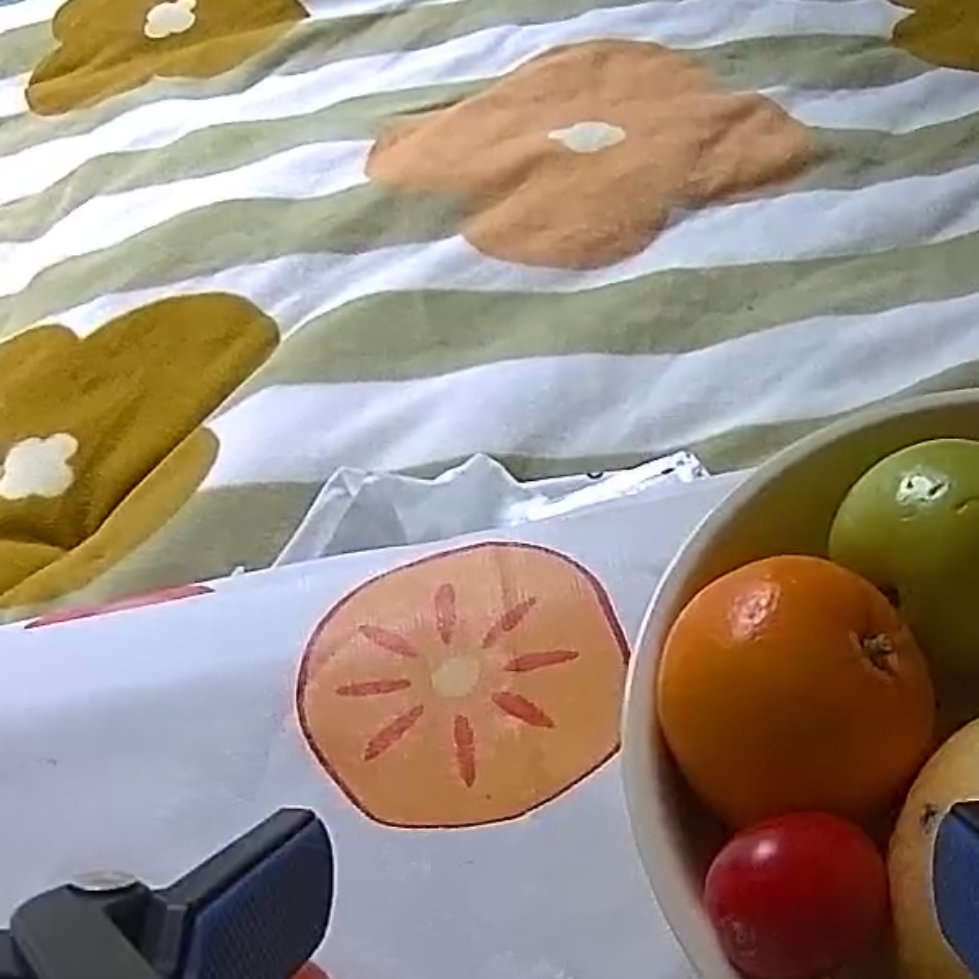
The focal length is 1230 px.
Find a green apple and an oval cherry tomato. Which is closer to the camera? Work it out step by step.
Green apple: pixel (958, 529), depth ≈ 25.2 cm
Oval cherry tomato: pixel (794, 891), depth ≈ 20.4 cm
Compare the depths: 20.4 < 25.2
Closer to the camera: oval cherry tomato
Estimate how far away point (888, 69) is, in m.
0.85
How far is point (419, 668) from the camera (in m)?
0.30
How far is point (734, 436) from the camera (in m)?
0.61
